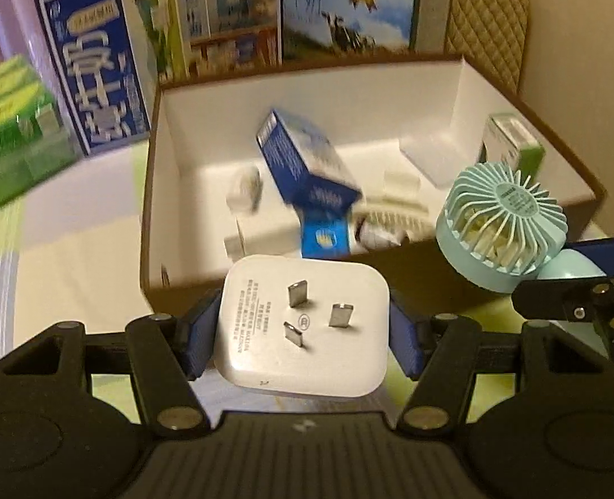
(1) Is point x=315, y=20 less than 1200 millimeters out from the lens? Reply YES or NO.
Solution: YES.
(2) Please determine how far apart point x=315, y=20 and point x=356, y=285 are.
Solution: ~506 millimeters.
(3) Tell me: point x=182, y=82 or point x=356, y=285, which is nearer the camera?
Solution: Point x=356, y=285.
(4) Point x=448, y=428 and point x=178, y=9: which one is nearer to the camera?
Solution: Point x=448, y=428.
